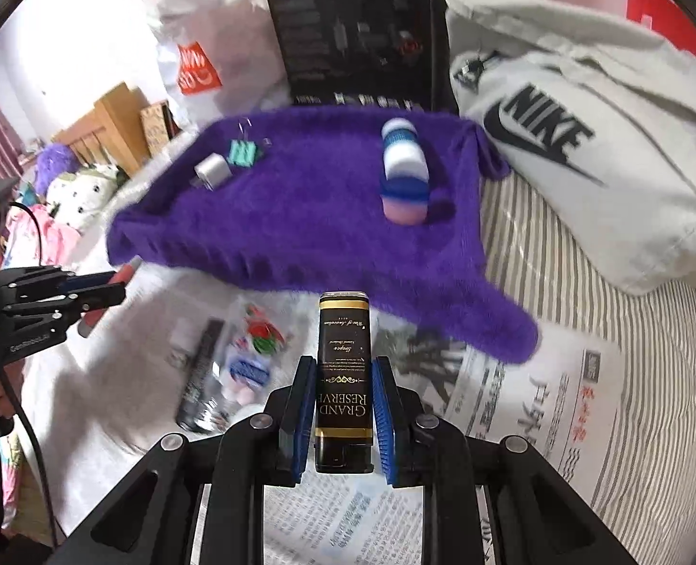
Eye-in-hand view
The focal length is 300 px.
1. If I'm looking through this camera, how far away is the towel at (314, 224)? I need it in centimetres.
23.0 centimetres
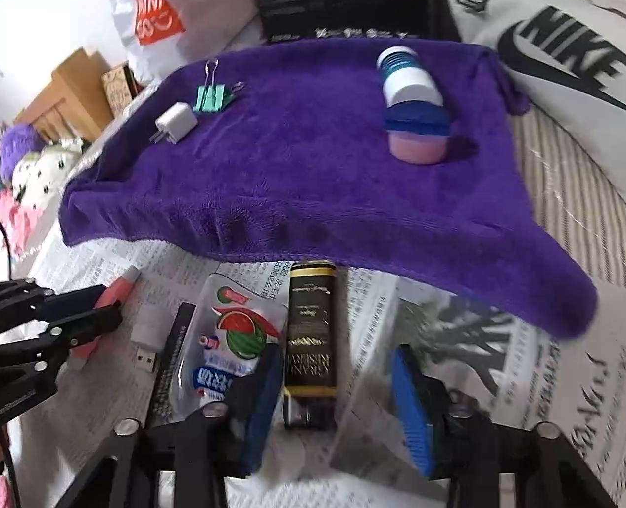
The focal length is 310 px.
2. If I'm looking through this camera, how far away is point (488, 356)? I need it in centimetres.
11.0 centimetres
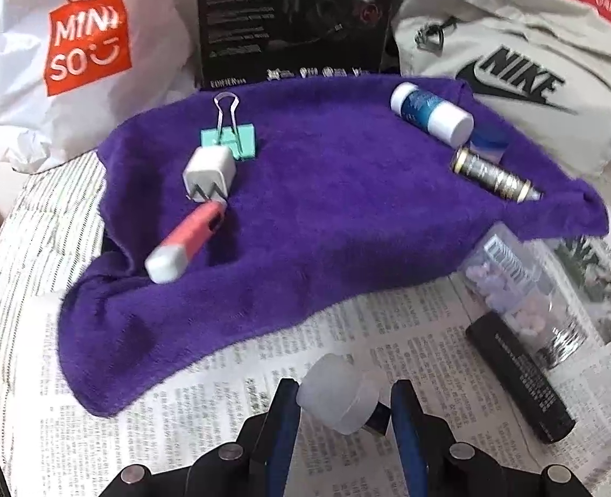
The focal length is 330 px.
3. If I'm looking through this camera, how far away is the gold-black tube at (494, 180)? I need it in centimetres.
22.0 centimetres
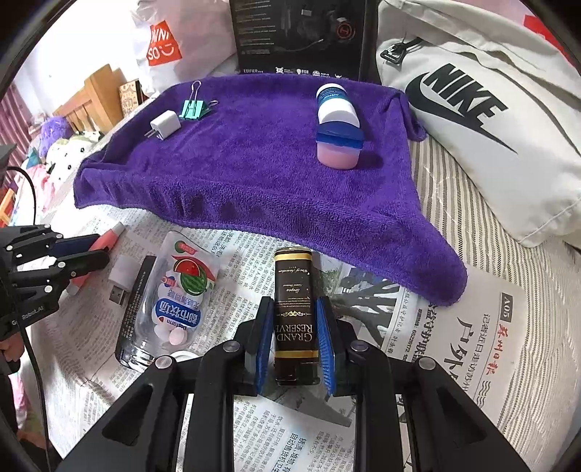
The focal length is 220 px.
4. If I'm looking through this camera, how far away is the white USB plug at (121, 272)? I need it in centimetres.
11.7 centimetres
